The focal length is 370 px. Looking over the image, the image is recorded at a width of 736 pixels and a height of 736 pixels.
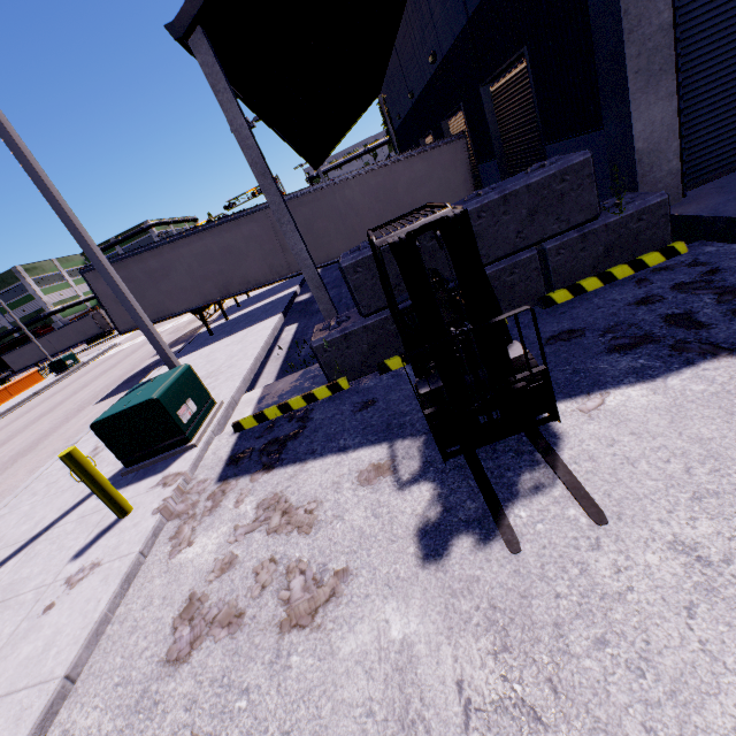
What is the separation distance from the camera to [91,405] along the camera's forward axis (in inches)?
571

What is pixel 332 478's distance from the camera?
425 centimetres

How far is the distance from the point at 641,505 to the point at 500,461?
1.10 metres

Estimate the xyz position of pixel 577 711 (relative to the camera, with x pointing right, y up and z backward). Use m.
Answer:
(1.06, -1.74, -1.86)

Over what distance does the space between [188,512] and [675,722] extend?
497 centimetres

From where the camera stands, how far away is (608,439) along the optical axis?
10.5ft

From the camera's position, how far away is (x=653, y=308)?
15.0 feet

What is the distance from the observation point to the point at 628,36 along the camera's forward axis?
532 cm

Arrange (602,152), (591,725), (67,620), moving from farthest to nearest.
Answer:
(602,152)
(67,620)
(591,725)

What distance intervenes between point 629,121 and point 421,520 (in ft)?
22.5

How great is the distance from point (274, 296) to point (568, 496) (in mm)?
17162

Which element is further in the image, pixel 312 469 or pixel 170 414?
pixel 170 414

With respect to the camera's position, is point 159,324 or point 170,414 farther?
point 159,324

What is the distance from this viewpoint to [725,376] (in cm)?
327

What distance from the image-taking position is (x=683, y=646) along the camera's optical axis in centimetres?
191

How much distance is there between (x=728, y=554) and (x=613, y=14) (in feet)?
23.4

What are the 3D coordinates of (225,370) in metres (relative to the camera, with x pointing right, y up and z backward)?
(-3.75, -0.08, -9.71)

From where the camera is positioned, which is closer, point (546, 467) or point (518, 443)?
point (546, 467)

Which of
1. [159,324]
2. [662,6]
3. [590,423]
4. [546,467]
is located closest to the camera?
[546,467]

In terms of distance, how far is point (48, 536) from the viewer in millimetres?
5582

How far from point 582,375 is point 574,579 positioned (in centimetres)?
235

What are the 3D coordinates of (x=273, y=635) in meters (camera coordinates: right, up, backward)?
(-0.74, -2.09, -2.88)

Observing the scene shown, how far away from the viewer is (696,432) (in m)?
2.91
